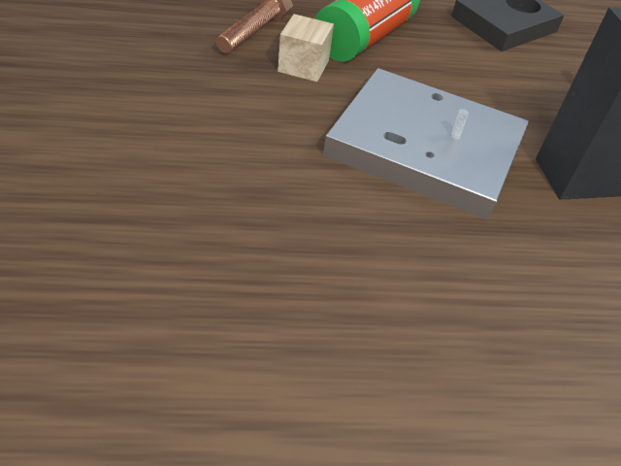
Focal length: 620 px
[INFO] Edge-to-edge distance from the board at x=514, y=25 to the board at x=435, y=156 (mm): 121 millimetres
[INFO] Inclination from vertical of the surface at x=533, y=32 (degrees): 0°
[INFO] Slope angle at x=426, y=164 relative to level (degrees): 0°
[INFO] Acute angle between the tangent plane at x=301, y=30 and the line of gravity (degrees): 90°
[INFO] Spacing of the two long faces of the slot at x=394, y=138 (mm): 10 millimetres
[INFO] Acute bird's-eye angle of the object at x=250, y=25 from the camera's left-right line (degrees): 61°
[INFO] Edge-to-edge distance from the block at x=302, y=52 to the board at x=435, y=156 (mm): 44 millimetres
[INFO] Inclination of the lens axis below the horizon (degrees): 48°
